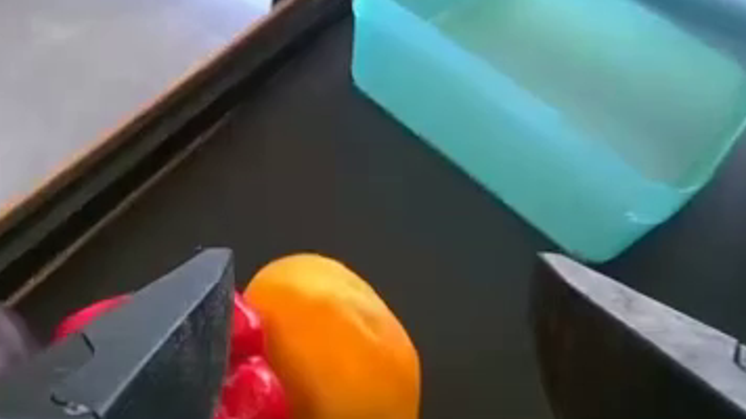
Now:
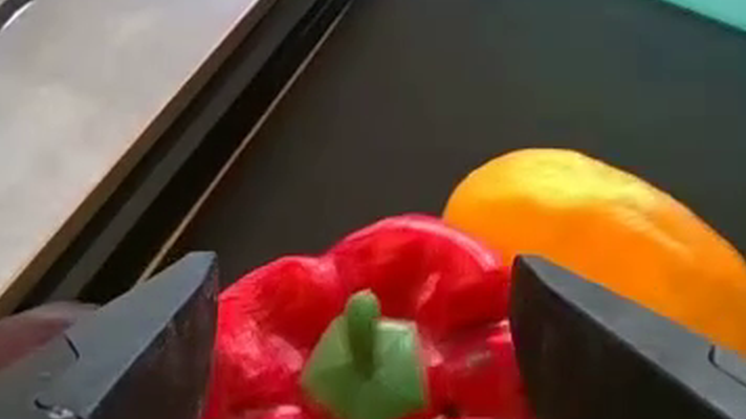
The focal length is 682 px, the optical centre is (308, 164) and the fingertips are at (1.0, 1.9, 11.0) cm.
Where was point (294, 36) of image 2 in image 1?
[188, 126]
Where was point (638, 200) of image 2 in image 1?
[358, 302]
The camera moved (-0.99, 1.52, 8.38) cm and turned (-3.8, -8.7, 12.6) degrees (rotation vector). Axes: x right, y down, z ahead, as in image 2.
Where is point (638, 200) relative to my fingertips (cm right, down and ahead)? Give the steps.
Match in image 1: (358, 302)
Lens distortion: small
Without the rotation = (358, 302) rotated by (3.8, 8.7, -12.6) degrees = (487, 233)
Shift in x = 487 - 638 = -151 px
Pixels from centre = 487 - 308 = 179 px
Depth = (focal length × move right - pixels from centre × move ahead) / shift = (682 × (-0.99) - 179 × 8.38) / (-151) = (-675.18 - 1500.02) / (-151) = -2175.2 / (-151) = 14.4 cm
Right of the camera = (x - centre x) × depth / focal length = (638 - 308) × 14.4 / 682 = 7.0 cm
Down from the camera = (y - centre y) × depth / focal length = (200 - 164) × 14.4 / 682 = 0.8 cm
From the fingertips = (right, down, depth) - fingertips = (7.0, 0.8, 14.4) - (1.0, 1.9, 11.0) = (6.0, -1.1, 3.4) cm
Between the fingers? no
